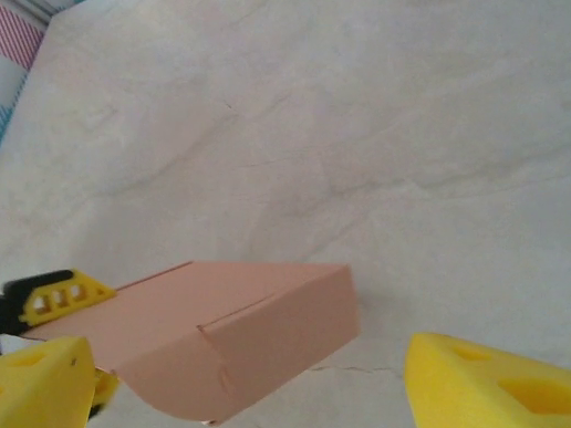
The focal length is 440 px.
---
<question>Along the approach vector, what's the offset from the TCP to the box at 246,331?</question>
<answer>Approx. 7.1 cm</answer>
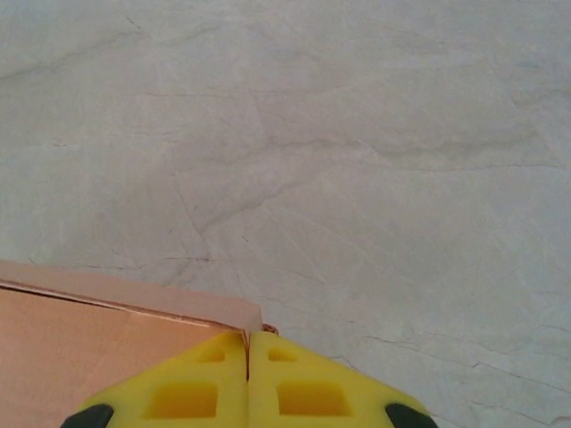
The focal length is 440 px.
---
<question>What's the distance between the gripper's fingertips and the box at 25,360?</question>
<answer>Approx. 5.7 cm</answer>
